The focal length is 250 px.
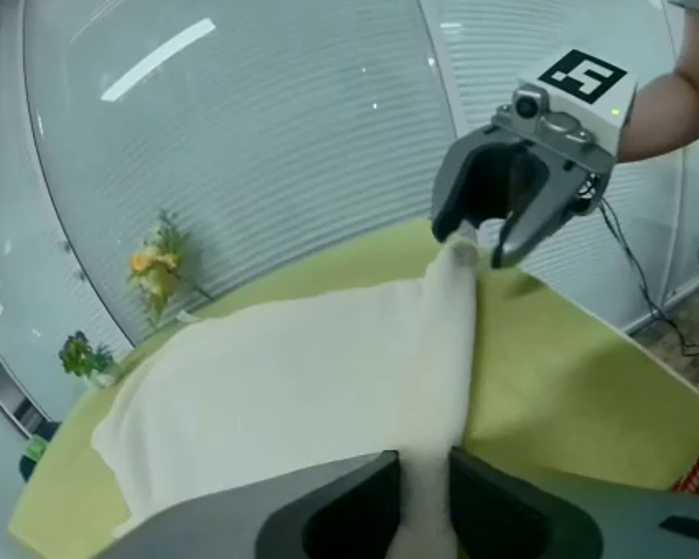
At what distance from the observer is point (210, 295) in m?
0.651

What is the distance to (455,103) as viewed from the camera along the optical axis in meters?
0.488

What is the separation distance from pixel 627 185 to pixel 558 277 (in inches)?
17.22

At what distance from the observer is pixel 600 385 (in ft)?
0.274

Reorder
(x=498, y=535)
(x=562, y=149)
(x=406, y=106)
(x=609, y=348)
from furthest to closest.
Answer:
(x=406, y=106)
(x=562, y=149)
(x=609, y=348)
(x=498, y=535)

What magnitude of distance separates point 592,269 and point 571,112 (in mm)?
851

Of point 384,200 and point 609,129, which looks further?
point 384,200

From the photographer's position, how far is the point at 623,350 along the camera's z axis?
0.090 metres

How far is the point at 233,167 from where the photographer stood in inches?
21.84

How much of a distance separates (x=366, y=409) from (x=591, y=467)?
0.120 meters

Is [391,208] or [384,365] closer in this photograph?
[384,365]

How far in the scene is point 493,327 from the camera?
0.164 meters

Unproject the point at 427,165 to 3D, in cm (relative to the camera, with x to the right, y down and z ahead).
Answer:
(16.9, -27.0, 54.9)

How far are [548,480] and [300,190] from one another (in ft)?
2.031

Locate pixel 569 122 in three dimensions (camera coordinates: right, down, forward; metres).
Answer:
(0.149, -0.126, 0.127)

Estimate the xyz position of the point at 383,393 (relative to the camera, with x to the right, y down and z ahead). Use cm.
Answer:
(1.7, 6.5, 13.3)

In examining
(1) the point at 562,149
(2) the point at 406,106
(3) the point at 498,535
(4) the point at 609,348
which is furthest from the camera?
(2) the point at 406,106

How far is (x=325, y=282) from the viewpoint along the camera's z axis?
1.318 ft

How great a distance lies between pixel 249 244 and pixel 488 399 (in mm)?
610

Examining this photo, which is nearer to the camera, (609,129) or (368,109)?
(609,129)

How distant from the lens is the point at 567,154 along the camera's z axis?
0.434ft

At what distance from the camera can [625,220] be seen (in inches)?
21.77

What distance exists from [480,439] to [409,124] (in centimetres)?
60.8
